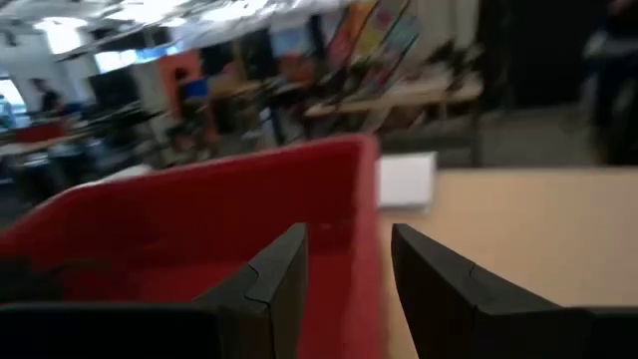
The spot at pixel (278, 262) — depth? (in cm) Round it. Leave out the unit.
7

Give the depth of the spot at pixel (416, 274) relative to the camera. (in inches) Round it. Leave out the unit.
3

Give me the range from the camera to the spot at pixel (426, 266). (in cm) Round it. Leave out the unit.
8

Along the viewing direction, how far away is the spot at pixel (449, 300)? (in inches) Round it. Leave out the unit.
3

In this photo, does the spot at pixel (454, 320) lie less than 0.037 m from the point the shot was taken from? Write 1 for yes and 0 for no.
0

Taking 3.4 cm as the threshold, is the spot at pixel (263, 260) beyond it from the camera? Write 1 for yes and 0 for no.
1

